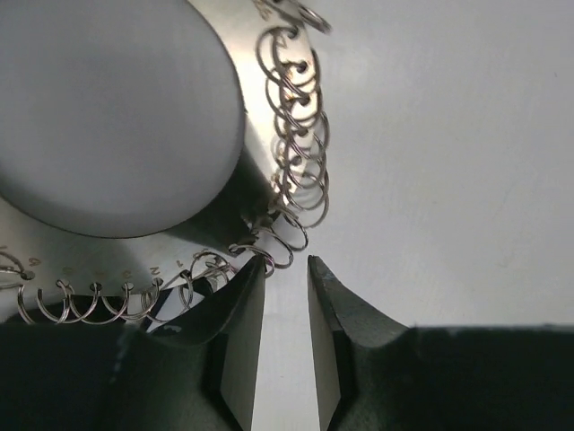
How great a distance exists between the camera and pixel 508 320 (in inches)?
9.87

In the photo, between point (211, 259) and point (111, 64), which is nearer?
point (111, 64)

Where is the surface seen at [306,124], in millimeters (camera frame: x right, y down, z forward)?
(6, -36, 131)

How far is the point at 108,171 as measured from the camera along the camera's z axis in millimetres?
119

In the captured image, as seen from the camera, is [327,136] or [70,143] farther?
[327,136]

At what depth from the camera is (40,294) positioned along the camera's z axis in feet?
0.458

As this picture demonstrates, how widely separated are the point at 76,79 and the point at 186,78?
3.1 cm

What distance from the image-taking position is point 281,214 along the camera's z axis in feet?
0.489

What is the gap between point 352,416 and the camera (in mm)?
64

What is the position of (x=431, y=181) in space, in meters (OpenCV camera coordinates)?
(0.066, -0.018, 0.163)

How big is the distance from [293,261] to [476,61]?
0.369 ft

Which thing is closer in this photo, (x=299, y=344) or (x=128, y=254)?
(x=128, y=254)

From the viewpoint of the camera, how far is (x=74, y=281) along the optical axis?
14.1 centimetres

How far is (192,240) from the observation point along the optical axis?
0.475 ft

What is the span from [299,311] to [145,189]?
98 mm

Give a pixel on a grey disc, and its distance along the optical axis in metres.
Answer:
[117,108], 0.110 metres

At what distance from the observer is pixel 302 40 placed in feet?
0.380

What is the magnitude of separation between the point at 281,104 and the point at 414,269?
11.9 centimetres
